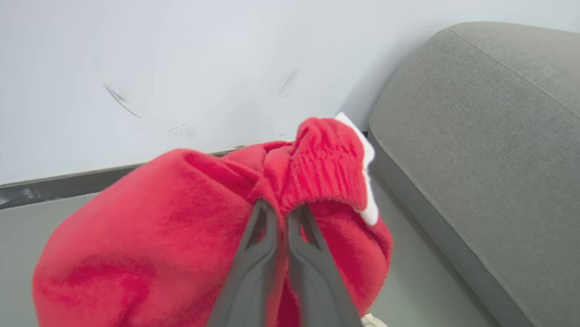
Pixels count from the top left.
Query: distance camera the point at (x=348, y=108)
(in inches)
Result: 24.0 in.
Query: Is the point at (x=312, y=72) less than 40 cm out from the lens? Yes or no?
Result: No.
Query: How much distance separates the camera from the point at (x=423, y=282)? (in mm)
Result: Roughly 508 mm.
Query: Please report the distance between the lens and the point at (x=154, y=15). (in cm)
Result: 33.5 cm.
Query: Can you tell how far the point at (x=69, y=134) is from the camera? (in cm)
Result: About 39.9 cm from the camera.
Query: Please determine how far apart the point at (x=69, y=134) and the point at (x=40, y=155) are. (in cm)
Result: Roughly 5.4 cm in a straight line.
